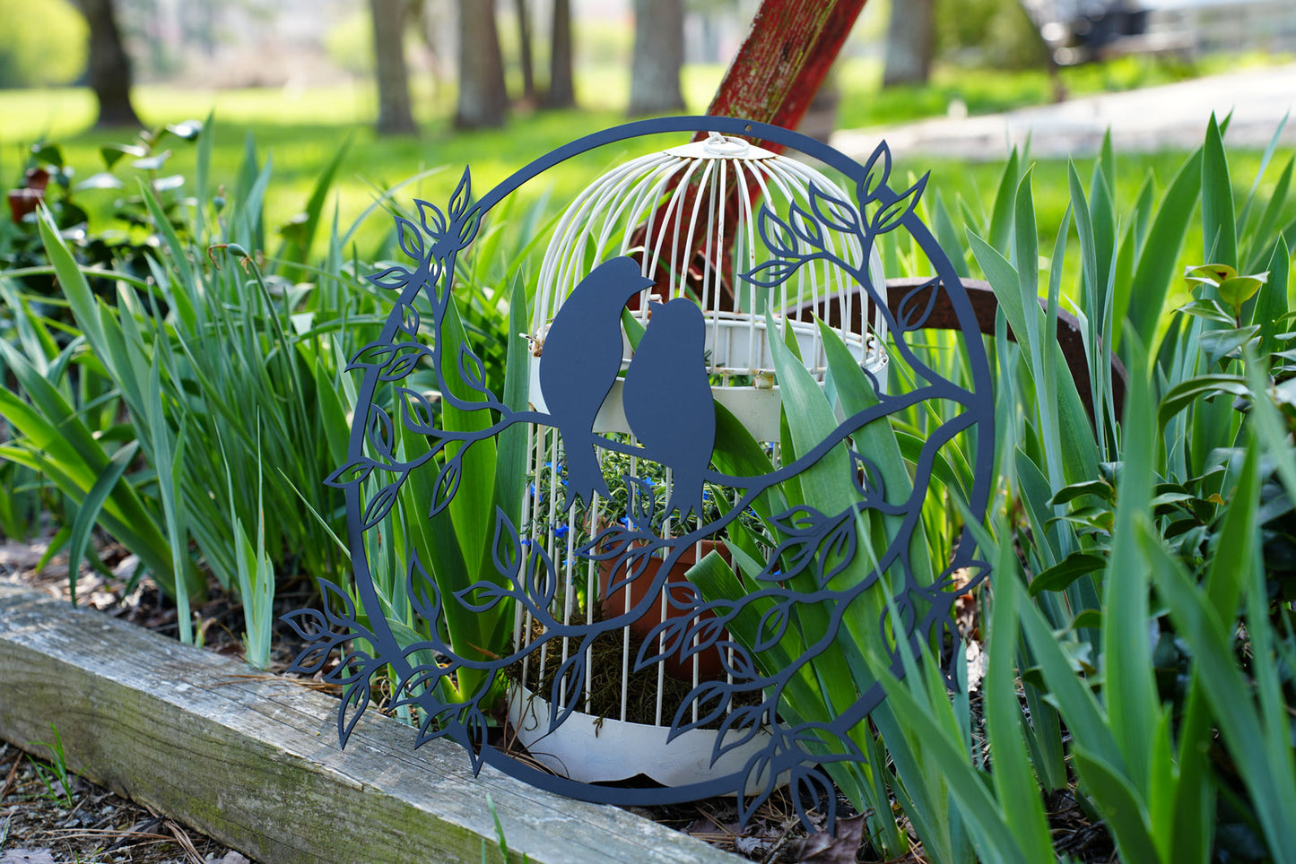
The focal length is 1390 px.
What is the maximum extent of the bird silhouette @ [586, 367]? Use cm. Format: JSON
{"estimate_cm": 19.6}
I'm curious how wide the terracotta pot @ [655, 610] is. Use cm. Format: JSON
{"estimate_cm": 13.8}
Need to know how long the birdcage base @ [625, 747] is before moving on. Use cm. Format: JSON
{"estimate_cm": 22.9}
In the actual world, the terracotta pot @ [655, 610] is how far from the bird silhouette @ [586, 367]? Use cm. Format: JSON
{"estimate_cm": 25.5}
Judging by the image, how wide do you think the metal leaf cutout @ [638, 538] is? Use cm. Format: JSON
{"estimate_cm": 57.0}
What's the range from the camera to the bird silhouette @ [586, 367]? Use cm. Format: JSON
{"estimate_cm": 108.8}
